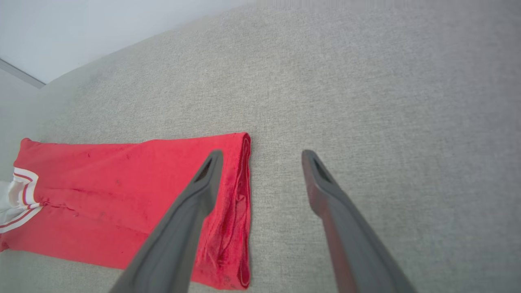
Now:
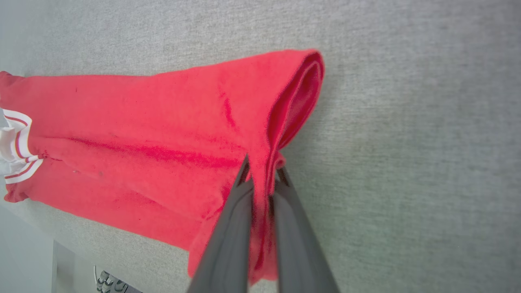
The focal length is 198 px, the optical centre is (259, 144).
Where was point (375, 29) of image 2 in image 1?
[281, 109]
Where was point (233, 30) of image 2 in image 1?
[209, 111]
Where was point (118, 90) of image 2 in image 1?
[128, 148]
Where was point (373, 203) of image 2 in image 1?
[288, 201]
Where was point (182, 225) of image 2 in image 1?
hidden
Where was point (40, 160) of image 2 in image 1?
[40, 208]
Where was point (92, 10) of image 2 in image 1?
[114, 99]
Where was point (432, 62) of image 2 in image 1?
[308, 122]
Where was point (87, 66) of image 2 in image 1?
[104, 134]
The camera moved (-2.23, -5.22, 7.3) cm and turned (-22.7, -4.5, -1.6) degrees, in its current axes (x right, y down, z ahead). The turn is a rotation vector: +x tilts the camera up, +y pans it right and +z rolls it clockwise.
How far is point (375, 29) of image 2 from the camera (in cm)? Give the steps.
In image 1: (281, 109)
Lens distortion: small
Without the rotation = (281, 109) rotated by (22.7, 4.5, 1.6) degrees = (305, 17)
Disparity in x = 305 - 375 = -70 px
Pixels from centre = 305 - 259 = 46 px
Depth = (focal length * move right - pixels from centre * move ahead) / disparity = (198 * (-2.23) - 46 * 7.3) / (-70) = (-441.54 - 335.8) / (-70) = -777.34 / (-70) = 11.1 cm
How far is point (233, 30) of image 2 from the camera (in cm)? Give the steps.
In image 1: (209, 111)
Lens distortion: small
Without the rotation = (209, 111) rotated by (22.7, 4.5, 1.6) degrees = (221, 20)
Disparity in x = 221 - 233 = -12 px
Pixels from centre = 221 - 259 = -38 px
Depth = (focal length * move right - pixels from centre * move ahead) / disparity = (198 * (-2.23) - (-38) * 7.3) / (-12) = (-441.54 - (-277.4)) / (-12) = -164.14 / (-12) = 13.7 cm
